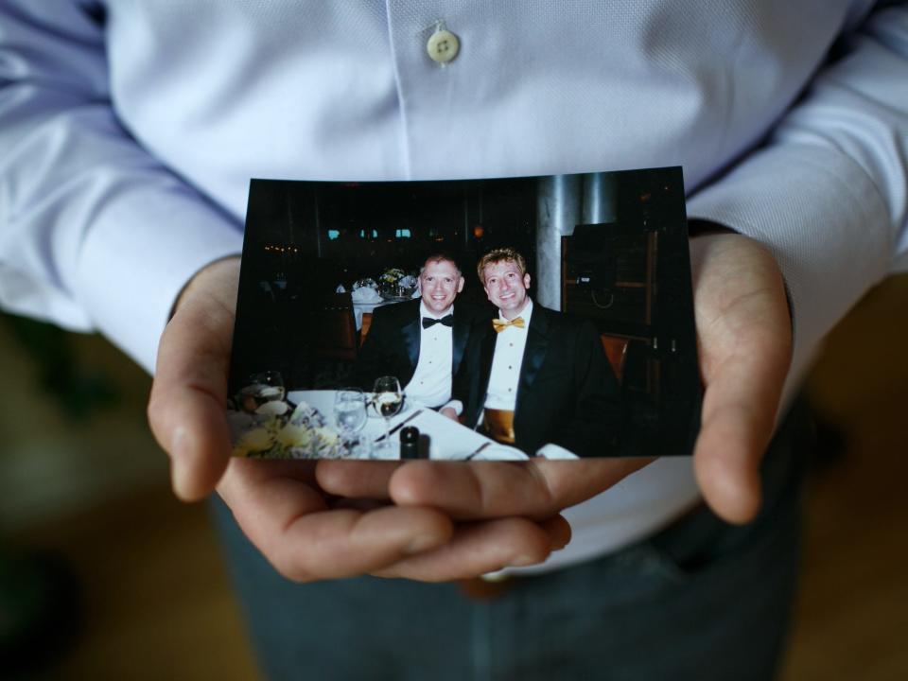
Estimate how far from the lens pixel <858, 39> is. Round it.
43 cm
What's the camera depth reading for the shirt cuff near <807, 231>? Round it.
38 cm
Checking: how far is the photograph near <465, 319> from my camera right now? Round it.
37 cm
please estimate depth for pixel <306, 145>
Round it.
39 cm
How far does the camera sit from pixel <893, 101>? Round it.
41 cm
